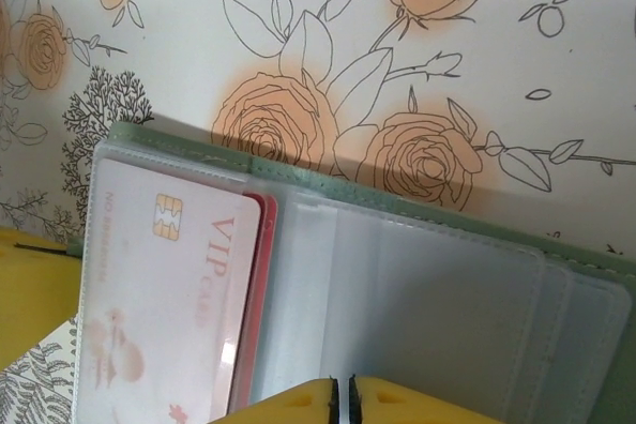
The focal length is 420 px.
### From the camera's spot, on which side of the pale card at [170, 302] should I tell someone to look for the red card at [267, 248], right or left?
right

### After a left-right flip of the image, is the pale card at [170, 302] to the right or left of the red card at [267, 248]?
right

